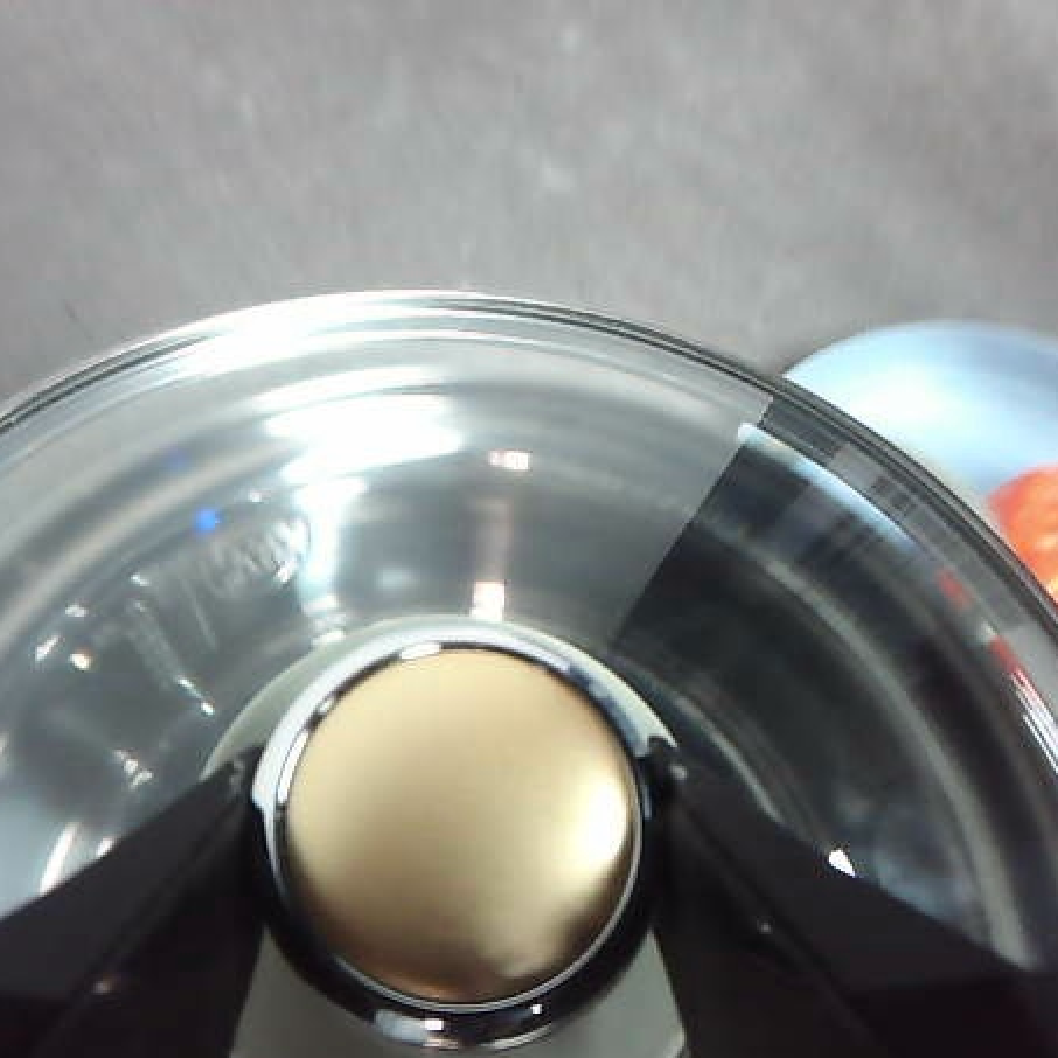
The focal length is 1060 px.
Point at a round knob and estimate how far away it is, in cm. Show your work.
Location: (463, 827)
Edges: (462, 650), (462, 1005)
Size in pixels = 1005 − 650 = 355 px
Physical size ≈ 3.5 cm
Depth = focal length × physical size ÷ size in pixels = 1060 × 3.5 ÷ 355 = 10.5 cm
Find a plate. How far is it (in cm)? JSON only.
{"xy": [986, 402], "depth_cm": 40.7}
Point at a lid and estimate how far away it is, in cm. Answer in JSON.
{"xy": [99, 606], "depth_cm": 17.6}
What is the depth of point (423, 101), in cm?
48.1
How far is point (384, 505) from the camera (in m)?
0.185
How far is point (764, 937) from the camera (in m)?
0.096
